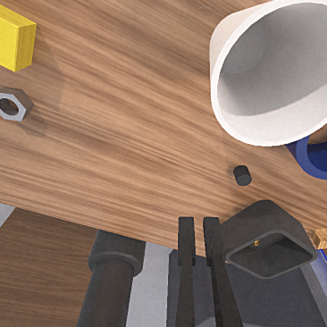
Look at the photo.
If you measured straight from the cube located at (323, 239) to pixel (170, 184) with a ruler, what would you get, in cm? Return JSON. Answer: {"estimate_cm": 23.6}
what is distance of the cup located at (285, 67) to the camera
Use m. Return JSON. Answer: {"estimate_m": 0.139}
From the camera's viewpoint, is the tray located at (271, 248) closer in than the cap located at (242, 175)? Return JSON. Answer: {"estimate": false}
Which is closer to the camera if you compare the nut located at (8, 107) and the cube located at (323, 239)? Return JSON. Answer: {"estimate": "nut"}
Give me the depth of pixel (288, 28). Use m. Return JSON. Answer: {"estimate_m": 0.123}
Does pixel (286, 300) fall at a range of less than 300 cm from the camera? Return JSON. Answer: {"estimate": true}
